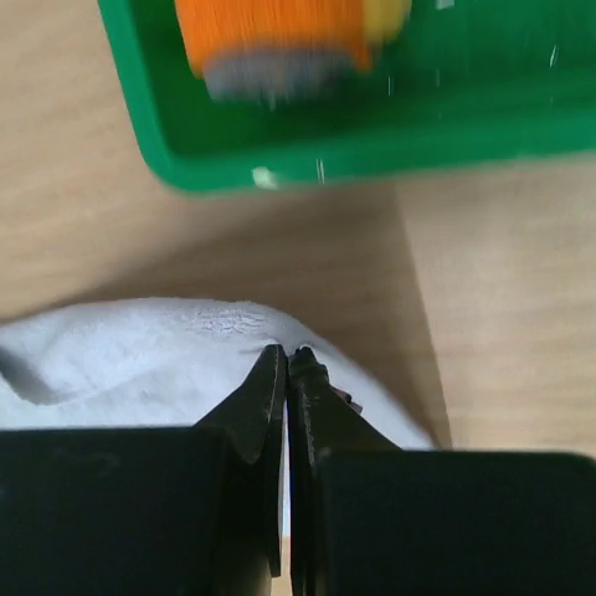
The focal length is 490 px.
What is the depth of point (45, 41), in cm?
22.3
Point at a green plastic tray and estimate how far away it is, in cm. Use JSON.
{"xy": [484, 80], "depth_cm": 16.7}
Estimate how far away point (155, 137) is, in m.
0.155
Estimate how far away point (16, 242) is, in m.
0.289
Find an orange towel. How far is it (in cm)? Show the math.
Position in the image: (219, 27)
Opposite edges: (184, 37), (364, 37)
Apparent span = 364 - 184 = 180 px
Actual span ≈ 5.2 cm
Distance = focal length * actual span / apparent span = 490 * 5.2 / 180 = 14.2 cm
